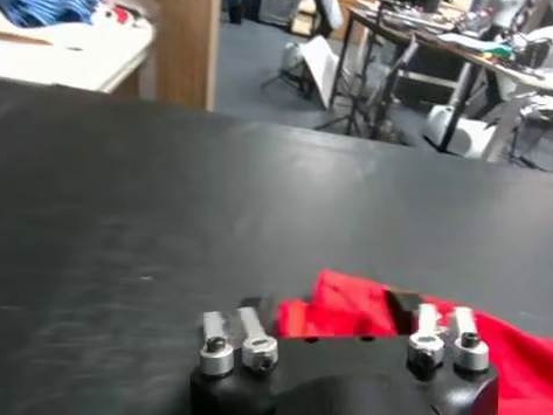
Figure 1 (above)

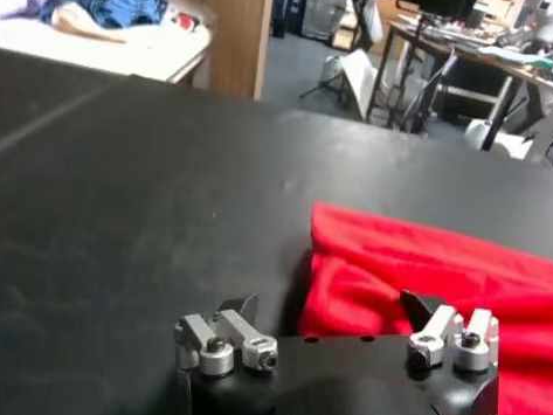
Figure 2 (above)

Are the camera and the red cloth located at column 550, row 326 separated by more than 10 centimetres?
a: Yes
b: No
a: Yes
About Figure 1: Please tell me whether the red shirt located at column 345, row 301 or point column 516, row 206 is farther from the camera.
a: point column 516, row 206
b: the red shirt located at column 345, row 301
a: point column 516, row 206
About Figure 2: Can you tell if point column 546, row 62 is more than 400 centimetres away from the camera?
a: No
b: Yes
a: No
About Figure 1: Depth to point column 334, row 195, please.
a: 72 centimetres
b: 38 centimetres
b: 38 centimetres
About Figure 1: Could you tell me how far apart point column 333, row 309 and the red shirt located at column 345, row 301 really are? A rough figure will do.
1 centimetre
